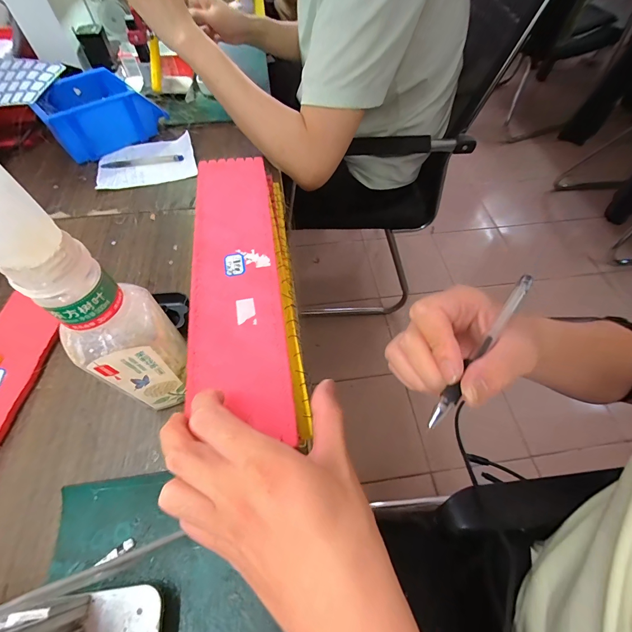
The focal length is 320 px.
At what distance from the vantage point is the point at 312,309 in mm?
1168

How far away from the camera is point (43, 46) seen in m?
0.554

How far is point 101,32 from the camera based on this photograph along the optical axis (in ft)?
1.837

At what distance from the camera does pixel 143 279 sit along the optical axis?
0.416m

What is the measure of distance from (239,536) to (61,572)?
0.664 feet

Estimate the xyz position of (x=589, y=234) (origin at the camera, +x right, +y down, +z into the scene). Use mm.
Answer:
(1159, -345, 1377)

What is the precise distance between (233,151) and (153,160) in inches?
5.29

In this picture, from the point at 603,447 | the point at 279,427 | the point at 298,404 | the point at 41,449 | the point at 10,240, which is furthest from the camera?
the point at 603,447

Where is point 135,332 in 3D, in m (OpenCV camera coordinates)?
(-0.128, 0.012, 0.231)

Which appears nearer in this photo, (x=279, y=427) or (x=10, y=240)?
(x=10, y=240)

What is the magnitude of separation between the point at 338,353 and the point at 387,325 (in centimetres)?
20.7

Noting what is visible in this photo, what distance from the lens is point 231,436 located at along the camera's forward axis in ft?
0.593

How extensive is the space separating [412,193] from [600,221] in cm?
115.0

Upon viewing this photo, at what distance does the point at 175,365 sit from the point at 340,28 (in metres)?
0.492

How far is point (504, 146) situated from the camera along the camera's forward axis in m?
1.638

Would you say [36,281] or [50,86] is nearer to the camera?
[36,281]

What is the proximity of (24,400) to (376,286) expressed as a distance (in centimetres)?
117.4

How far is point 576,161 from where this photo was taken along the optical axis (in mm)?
1402

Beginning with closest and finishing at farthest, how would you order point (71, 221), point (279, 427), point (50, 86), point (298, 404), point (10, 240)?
point (10, 240), point (279, 427), point (298, 404), point (71, 221), point (50, 86)

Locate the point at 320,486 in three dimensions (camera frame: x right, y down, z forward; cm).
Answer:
(0.3, 9.3, 17.7)

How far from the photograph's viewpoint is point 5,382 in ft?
1.091

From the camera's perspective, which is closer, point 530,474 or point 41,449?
point 41,449

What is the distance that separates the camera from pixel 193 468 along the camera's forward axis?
19.0 cm
